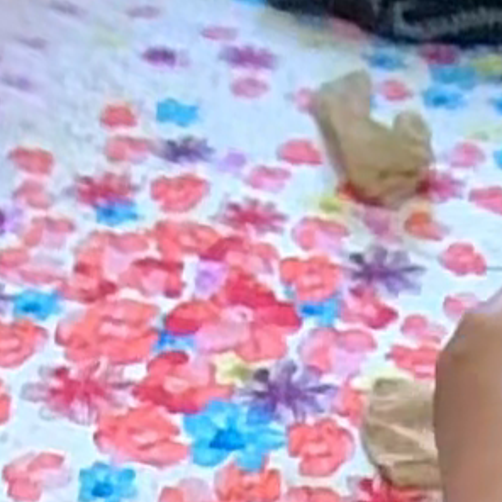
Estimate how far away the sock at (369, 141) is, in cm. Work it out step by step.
Edges: (347, 72), (405, 199)
Physical span ≈ 8.8 cm
Span in the image = √((405 - 347)² + (199 - 72)²) = 140 px
Focal length ≈ 1170 px
Distance from the camera = focal length × physical span / span in the image = 1170 × 8.8 / 140 = 73.5 cm
